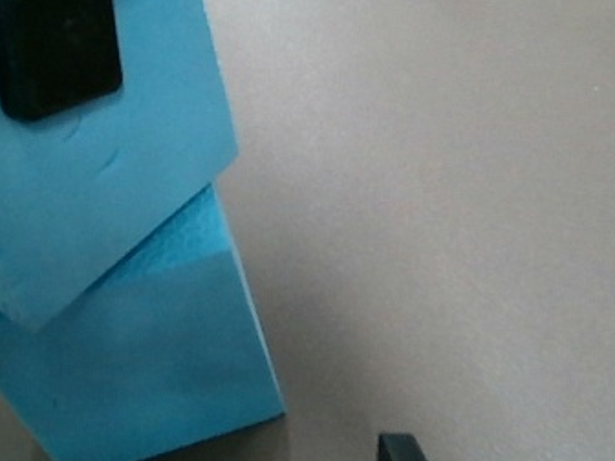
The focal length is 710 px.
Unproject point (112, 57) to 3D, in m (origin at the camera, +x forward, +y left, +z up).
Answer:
(0.124, 0.035, 0.031)

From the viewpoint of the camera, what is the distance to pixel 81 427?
172 millimetres

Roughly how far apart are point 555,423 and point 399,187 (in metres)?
0.09

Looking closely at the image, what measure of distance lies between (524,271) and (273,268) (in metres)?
0.07

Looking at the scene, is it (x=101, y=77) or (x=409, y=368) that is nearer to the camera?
(x=101, y=77)

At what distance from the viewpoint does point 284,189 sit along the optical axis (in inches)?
9.95

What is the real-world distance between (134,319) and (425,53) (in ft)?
0.63

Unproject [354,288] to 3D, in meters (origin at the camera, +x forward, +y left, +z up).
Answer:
(0.217, -0.013, -0.017)

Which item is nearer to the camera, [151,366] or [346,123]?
[151,366]

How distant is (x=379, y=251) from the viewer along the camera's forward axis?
22.5 centimetres

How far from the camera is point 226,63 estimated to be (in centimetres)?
31.9

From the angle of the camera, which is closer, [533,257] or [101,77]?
[101,77]

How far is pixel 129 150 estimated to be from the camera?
0.458 ft

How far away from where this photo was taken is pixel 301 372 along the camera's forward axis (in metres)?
0.20

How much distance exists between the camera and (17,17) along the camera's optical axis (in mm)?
106

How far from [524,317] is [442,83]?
11.5 cm

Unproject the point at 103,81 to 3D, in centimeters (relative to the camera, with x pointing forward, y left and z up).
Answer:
(12.4, 3.7, 2.7)

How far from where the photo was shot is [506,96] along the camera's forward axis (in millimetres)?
271

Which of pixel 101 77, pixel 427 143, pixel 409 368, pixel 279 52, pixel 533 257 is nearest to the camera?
pixel 101 77

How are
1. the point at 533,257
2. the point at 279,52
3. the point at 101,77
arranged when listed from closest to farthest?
the point at 101,77 → the point at 533,257 → the point at 279,52

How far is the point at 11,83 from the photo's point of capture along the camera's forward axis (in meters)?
0.11

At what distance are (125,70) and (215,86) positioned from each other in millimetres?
26

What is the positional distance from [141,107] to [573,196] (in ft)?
0.48
